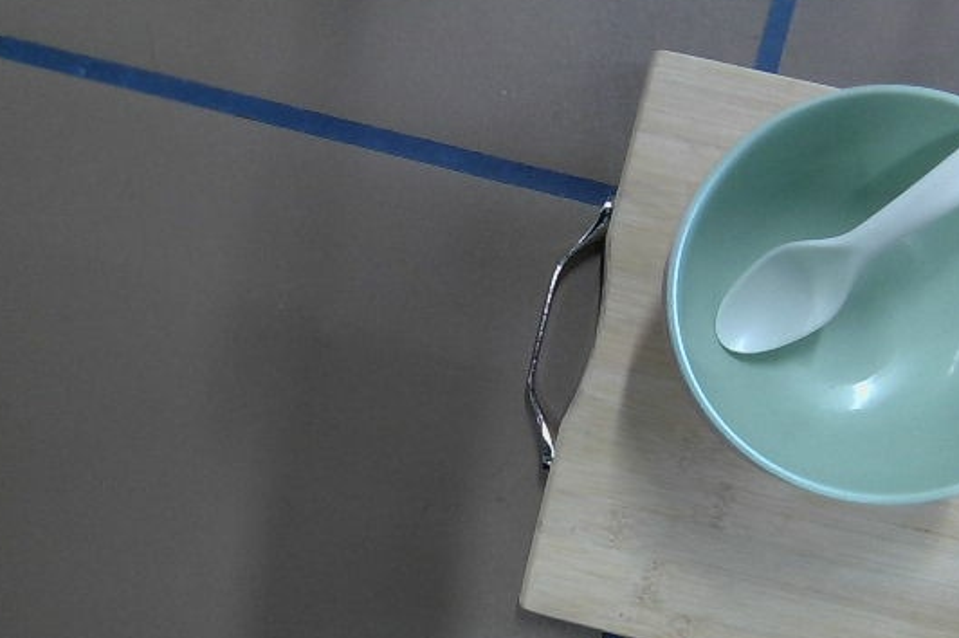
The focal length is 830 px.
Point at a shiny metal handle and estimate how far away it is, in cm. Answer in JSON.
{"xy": [547, 442], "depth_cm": 35.5}
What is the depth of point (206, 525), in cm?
36.5
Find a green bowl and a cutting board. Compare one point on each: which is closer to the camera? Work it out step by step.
Green bowl: at (956, 355), depth ≈ 30.9 cm
Cutting board: at (675, 545), depth ≈ 34.8 cm
Depths: 30.9 < 34.8
Closer: green bowl
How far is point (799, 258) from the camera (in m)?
0.304
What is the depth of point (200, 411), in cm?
36.4
